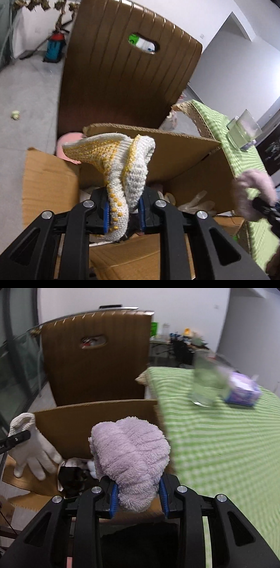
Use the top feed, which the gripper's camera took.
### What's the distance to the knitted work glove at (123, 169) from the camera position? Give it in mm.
Around 92 millimeters.

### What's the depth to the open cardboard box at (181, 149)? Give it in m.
Estimated at 0.252 meters.

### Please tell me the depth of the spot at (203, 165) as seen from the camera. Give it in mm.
I'd estimate 330 millimeters.

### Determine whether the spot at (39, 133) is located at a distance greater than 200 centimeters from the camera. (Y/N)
N

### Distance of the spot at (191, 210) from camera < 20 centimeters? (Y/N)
N

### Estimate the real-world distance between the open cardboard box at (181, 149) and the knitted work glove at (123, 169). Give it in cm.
They're about 18.4 centimeters apart.

